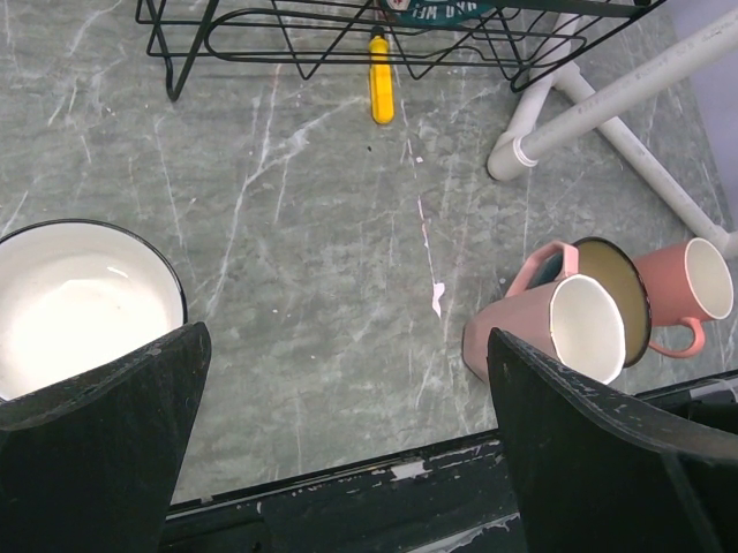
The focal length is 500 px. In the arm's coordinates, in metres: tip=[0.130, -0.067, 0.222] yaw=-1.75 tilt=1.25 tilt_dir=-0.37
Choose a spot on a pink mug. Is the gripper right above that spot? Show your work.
Pink mug: at (683, 270)
Where the gripper would land: (193, 391)
Error right in the image ≈ 0.409 m
Error up in the image ≈ 0.125 m
Image right, in the arm's axes = (cos(yaw), sin(yaw)) = (cos(-1.75), sin(-1.75)) = (-0.178, -0.984)
Image up, in the arm's axes = (-sin(yaw), cos(yaw)) = (0.984, -0.178)
Move = error right * image right + error up * image up = 0.409 * (-0.178, -0.984) + 0.125 * (0.984, -0.178) = (0.050, -0.425) m
Target = tip + move = (0.130, -0.067) + (0.050, -0.425) = (0.180, -0.492) m
Distance to move = sqrt(0.050^2 + (-0.425)^2) = 0.428 m
Lined up (within 0.02 m)? 0.428 >= 0.02, so no
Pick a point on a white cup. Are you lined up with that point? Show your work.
White cup: at (68, 296)
Where the gripper would land: (193, 391)
Error right in the image ≈ -0.081 m
Error up in the image ≈ 0.049 m
Image right, in the arm's axes = (cos(yaw), sin(yaw)) = (cos(-1.75), sin(-1.75)) = (-0.178, -0.984)
Image up, in the arm's axes = (-sin(yaw), cos(yaw)) = (0.984, -0.178)
Move = error right * image right + error up * image up = -0.081 * (-0.178, -0.984) + 0.049 * (0.984, -0.178) = (0.063, 0.071) m
Target = tip + move = (0.130, -0.067) + (0.063, 0.071) = (0.193, 0.004) m
Distance to move = sqrt(0.063^2 + 0.071^2) = 0.095 m
Lined up (within 0.02 m)? 0.095 >= 0.02, so no
